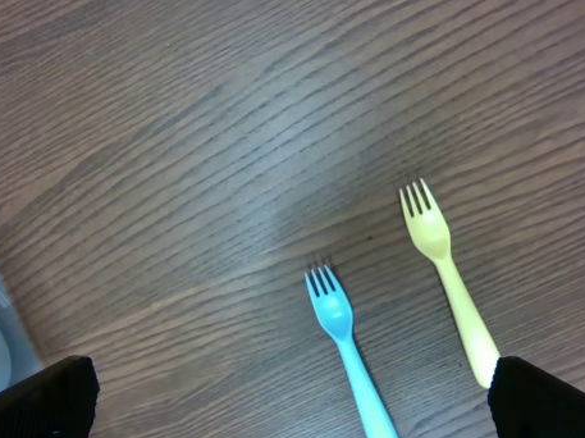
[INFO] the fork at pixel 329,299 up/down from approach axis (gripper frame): down: 9.6 cm
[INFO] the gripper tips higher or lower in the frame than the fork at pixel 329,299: lower
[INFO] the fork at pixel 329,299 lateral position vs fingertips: right: 2.9 cm
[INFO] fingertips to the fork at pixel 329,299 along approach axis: 17.6 cm
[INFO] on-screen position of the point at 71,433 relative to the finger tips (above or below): below
